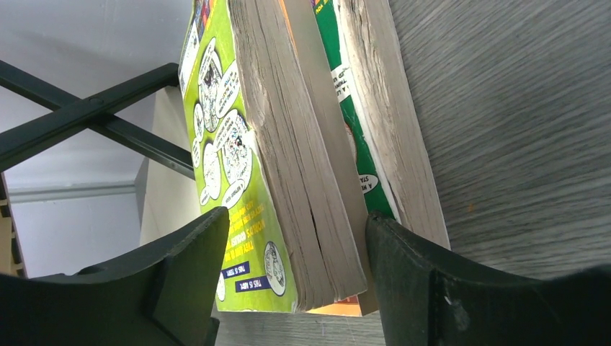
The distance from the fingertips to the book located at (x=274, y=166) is 3 centimeters.
